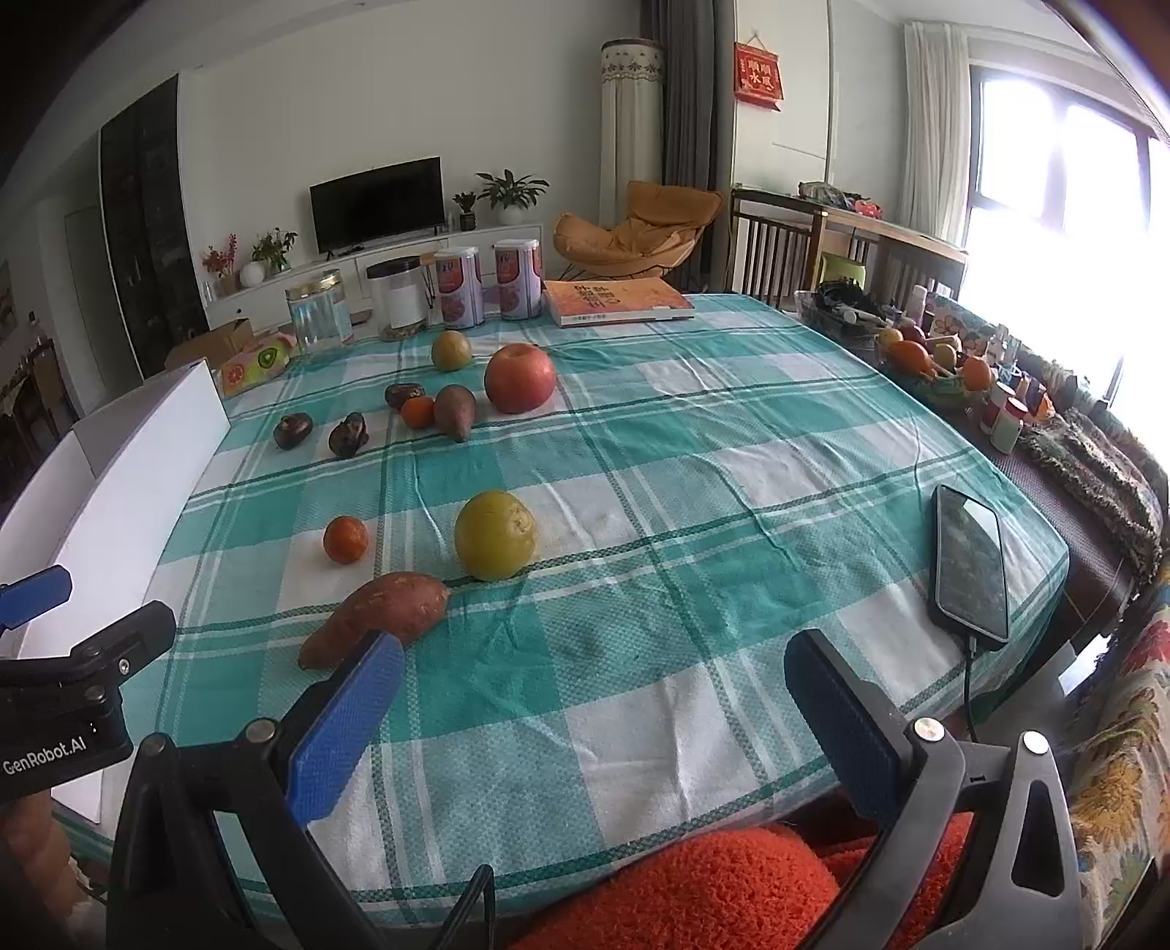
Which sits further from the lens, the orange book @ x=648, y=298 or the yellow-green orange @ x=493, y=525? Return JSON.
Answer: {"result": "orange book"}
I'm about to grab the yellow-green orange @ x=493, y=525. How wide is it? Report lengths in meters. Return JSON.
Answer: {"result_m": 0.047}
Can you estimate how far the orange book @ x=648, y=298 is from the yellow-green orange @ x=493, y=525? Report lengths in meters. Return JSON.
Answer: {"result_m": 0.519}
